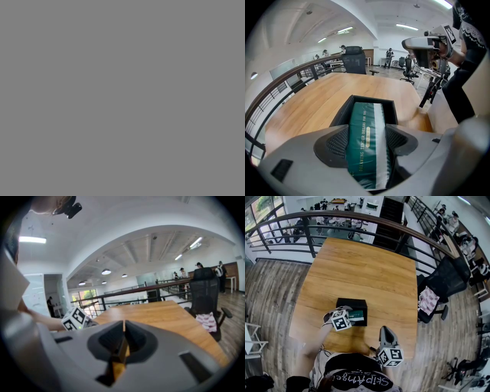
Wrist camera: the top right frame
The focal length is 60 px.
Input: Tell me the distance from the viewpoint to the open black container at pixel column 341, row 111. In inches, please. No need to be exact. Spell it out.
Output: five inches
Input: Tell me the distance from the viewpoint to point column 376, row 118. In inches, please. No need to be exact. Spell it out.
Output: four inches
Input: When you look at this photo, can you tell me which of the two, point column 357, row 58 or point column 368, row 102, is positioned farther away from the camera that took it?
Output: point column 357, row 58
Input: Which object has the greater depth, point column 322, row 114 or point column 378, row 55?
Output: point column 378, row 55
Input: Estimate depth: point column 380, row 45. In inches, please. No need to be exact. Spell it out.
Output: one hundred thirty inches
